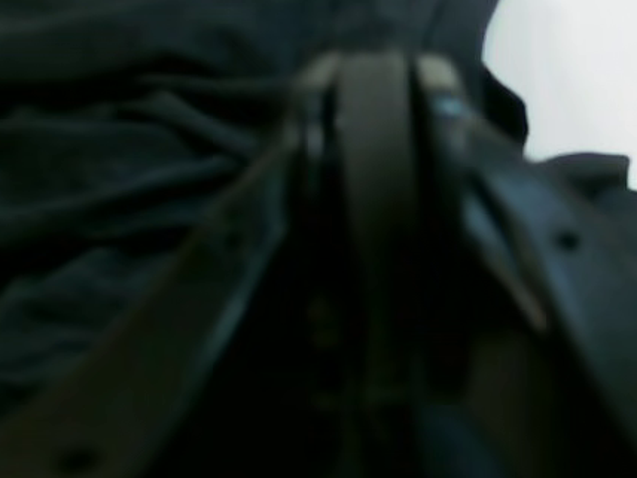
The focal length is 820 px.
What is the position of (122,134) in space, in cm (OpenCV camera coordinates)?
(-6.3, -3.5, 27.5)

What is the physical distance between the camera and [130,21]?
0.977 feet

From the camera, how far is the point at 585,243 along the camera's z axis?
0.265ft

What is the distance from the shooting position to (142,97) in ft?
0.933

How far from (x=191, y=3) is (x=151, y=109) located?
0.142 feet

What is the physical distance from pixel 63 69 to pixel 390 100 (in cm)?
21.9

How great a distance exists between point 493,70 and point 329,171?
17.0cm

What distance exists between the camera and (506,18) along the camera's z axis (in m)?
0.272

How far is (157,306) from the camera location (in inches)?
3.14

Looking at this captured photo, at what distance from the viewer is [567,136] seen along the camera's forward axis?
24.7 cm

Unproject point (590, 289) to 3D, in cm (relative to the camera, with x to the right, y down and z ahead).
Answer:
(2.6, 0.5, 7.5)

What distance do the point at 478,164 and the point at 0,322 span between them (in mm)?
195

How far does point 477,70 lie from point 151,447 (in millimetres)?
211

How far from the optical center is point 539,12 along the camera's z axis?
27.3cm

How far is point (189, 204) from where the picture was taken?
24.6 centimetres

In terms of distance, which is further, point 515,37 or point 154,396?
point 515,37

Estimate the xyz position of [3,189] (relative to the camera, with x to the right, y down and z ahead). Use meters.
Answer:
(-0.107, -0.018, 0.294)

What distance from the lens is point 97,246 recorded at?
0.828 feet
